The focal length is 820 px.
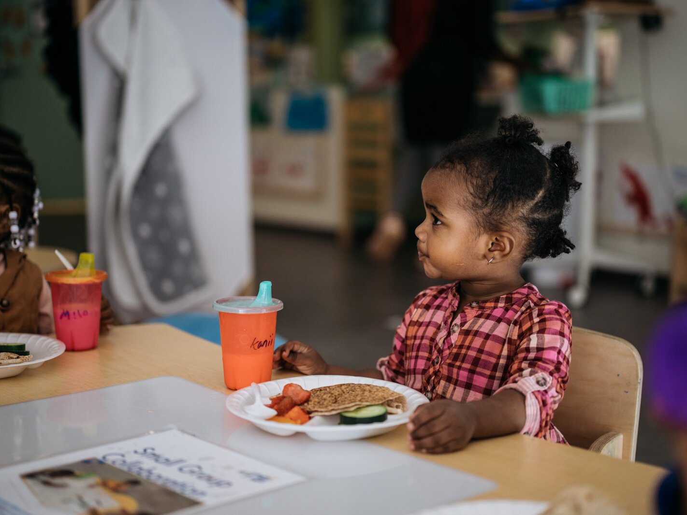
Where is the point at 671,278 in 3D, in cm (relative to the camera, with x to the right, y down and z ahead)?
(171, 11, 426)

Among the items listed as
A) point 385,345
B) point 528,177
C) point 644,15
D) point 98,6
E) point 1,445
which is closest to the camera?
point 1,445

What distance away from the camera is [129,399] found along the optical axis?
1.05 m

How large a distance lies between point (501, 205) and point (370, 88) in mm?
4417

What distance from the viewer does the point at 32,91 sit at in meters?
7.55

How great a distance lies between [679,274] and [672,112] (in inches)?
37.0

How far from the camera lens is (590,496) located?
619 millimetres

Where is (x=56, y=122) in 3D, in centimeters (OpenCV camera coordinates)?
(-270, -127, 773)

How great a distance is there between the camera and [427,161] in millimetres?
5220

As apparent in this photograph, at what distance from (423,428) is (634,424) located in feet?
1.49

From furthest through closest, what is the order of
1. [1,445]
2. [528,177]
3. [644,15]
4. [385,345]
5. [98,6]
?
[644,15] → [385,345] → [98,6] → [528,177] → [1,445]

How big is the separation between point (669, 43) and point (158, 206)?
3.06 metres

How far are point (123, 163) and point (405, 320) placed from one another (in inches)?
69.1

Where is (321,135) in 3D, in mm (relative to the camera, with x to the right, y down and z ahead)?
(-176, -965, 6497)

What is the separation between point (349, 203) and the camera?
6.36m

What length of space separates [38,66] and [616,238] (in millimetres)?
5413

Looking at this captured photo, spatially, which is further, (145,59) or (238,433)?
(145,59)

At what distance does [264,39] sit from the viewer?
26.8ft

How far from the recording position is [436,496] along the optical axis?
2.45ft

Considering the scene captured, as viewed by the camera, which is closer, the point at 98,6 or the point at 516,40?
the point at 98,6

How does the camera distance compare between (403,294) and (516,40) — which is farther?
(516,40)

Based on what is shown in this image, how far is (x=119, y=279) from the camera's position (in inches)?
116

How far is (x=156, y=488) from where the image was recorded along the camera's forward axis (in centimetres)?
76
